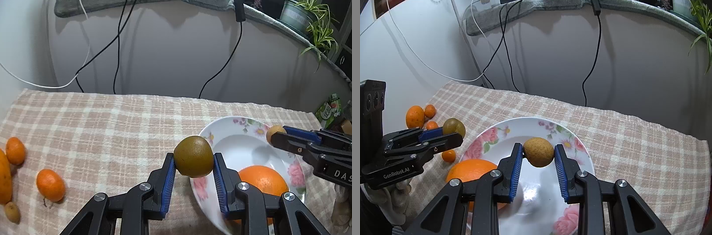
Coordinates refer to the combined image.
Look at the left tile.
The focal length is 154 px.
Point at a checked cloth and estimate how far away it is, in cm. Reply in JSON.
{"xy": [110, 127], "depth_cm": 19.1}
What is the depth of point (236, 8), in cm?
27.4
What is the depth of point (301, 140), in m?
0.133
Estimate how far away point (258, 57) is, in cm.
40.4
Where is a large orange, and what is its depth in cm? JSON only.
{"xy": [263, 180], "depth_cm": 11.3}
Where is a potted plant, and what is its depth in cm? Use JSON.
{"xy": [297, 12], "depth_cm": 34.2}
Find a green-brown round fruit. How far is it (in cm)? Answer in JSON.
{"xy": [194, 157], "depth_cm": 10.5}
